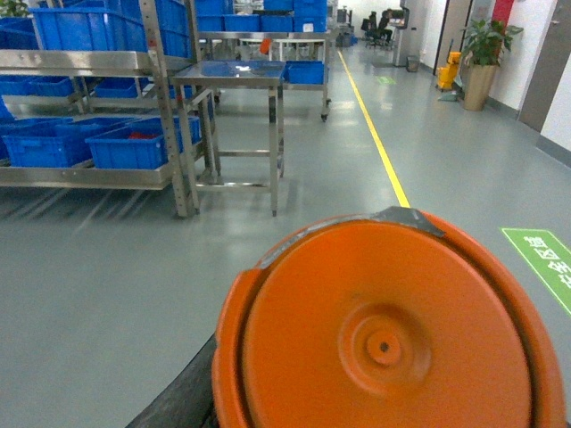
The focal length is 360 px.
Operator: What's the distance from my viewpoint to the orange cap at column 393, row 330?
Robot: ~8 centimeters
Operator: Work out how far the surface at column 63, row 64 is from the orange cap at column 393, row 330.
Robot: ~191 centimeters
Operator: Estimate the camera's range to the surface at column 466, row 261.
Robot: ~7 centimeters
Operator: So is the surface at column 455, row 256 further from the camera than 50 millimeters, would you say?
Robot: yes
